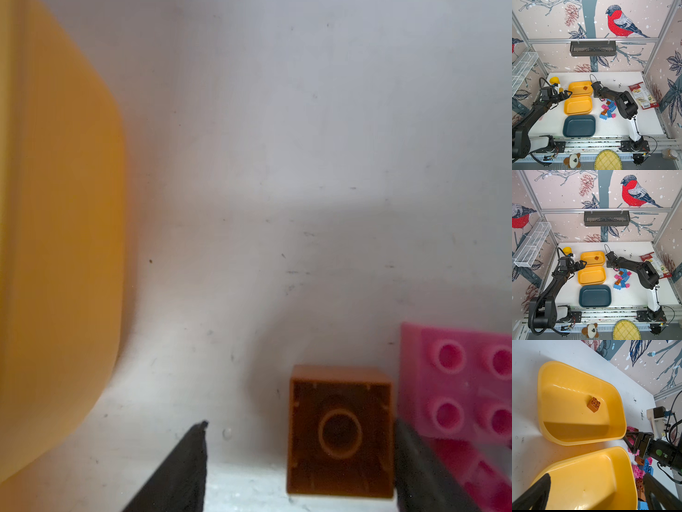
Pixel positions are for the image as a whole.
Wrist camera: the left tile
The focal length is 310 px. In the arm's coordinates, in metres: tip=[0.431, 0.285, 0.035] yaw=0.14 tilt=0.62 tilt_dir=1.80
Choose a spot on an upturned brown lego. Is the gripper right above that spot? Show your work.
Upturned brown lego: at (340, 431)
Spot straight below the gripper: (303, 434)
Error right in the picture ~ 0.012 m
Error up in the picture ~ 0.001 m
Picture right, in the arm's axes = (cos(yaw), sin(yaw)) = (cos(0.14), sin(0.14)) = (0.990, 0.140)
Picture up, in the arm's axes = (-sin(yaw), cos(yaw)) = (-0.140, 0.990)
Move = error right * picture right + error up * picture up = 0.012 * (0.990, 0.140) + 0.001 * (-0.140, 0.990) = (0.012, 0.003) m
Goal = tip + move = (0.431, 0.285) + (0.012, 0.003) = (0.443, 0.288) m
Length of the move = sqrt(0.012**2 + 0.003**2) = 0.012 m
Lined up (within 0.02 m)? 0.012 < 0.02, so yes
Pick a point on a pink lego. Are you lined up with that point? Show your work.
Pink lego: at (460, 382)
Spot straight below the gripper: (303, 434)
Error right in the picture ~ 0.051 m
Error up in the picture ~ 0.016 m
Picture right, in the arm's axes = (cos(yaw), sin(yaw)) = (cos(0.14), sin(0.14)) = (0.990, 0.140)
Picture up, in the arm's axes = (-sin(yaw), cos(yaw)) = (-0.140, 0.990)
Move = error right * picture right + error up * picture up = 0.051 * (0.990, 0.140) + 0.016 * (-0.140, 0.990) = (0.048, 0.023) m
Goal = tip + move = (0.431, 0.285) + (0.048, 0.023) = (0.479, 0.308) m
Length of the move = sqrt(0.048**2 + 0.023**2) = 0.053 m
Lined up (within 0.02 m)? 0.053 >= 0.02, so no
